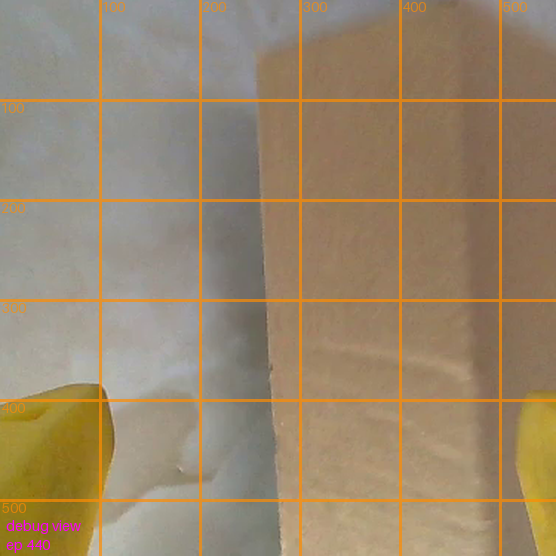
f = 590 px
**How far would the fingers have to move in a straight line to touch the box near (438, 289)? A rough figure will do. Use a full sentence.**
The box near (438, 289) is located 0.04 metres from the end effector's fingertips.

